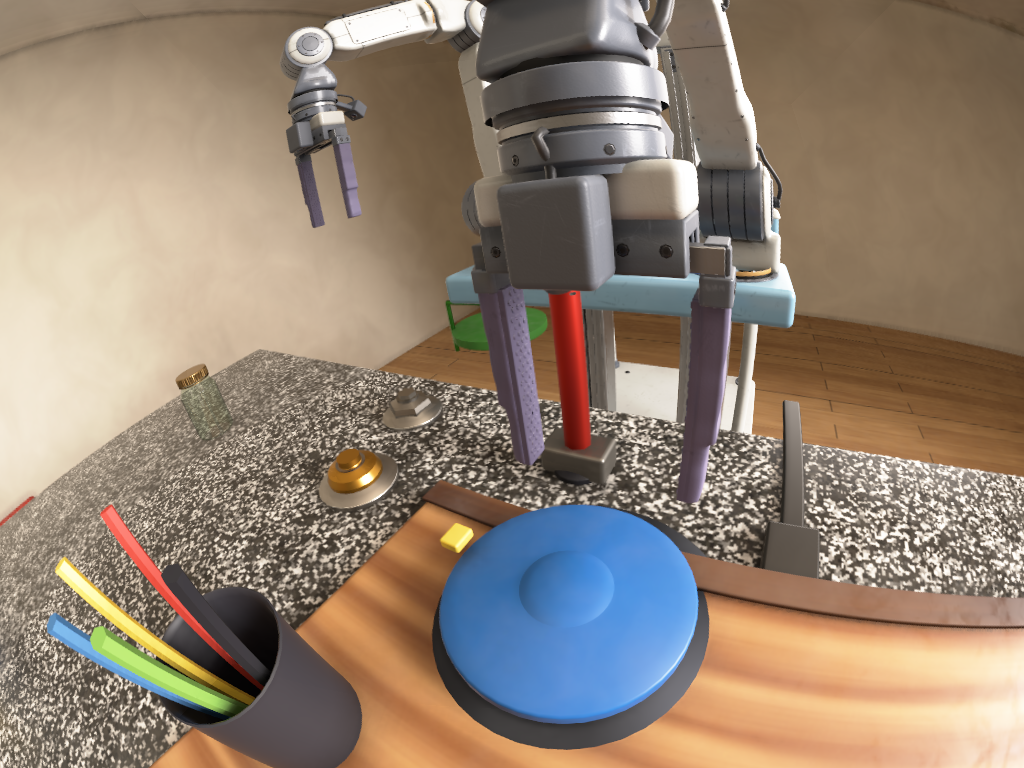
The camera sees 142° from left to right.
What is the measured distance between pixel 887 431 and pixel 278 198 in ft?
12.793

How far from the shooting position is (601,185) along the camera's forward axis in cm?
11.7

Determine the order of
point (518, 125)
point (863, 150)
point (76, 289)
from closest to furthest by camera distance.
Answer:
point (518, 125), point (76, 289), point (863, 150)

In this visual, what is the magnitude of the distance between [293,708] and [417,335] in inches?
139.89

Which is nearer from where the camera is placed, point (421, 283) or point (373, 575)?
point (373, 575)

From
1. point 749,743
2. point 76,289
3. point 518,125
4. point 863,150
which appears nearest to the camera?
point 518,125

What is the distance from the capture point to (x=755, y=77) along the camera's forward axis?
2259 mm

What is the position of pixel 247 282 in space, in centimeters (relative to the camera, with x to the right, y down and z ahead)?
(-165.5, -63.5, 217.0)

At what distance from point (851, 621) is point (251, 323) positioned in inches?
112.06

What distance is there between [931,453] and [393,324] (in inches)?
150.39

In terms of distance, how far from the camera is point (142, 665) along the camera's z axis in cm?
8.2

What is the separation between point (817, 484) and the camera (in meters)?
0.324

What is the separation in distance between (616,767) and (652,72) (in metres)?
0.317

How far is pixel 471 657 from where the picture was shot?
0.205 m

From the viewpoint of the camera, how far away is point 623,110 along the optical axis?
10.8cm

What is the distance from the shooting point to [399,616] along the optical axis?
0.880 feet

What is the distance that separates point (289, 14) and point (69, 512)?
3255 millimetres

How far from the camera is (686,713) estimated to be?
17.3 centimetres

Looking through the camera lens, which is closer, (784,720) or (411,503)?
(784,720)

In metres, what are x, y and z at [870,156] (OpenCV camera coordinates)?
(2.849, -1.808, 2.041)

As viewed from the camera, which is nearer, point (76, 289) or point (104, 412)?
point (76, 289)

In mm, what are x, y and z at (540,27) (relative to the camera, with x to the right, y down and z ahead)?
(9, -116, 99)

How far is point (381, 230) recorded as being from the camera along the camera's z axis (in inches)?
119.15
